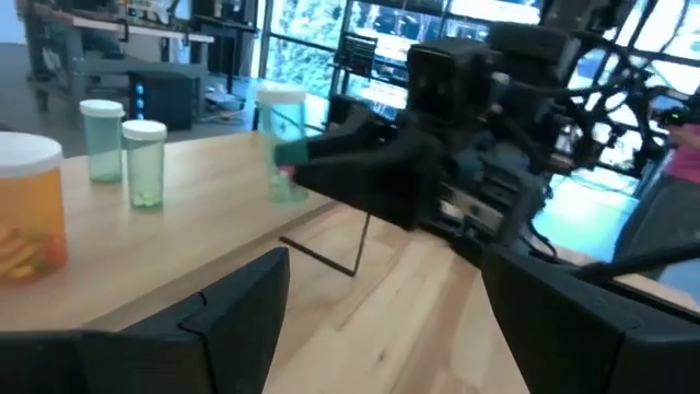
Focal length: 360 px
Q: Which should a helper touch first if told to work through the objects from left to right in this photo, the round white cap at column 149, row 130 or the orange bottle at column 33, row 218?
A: the orange bottle
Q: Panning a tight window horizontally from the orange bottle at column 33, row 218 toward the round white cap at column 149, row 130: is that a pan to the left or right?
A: right
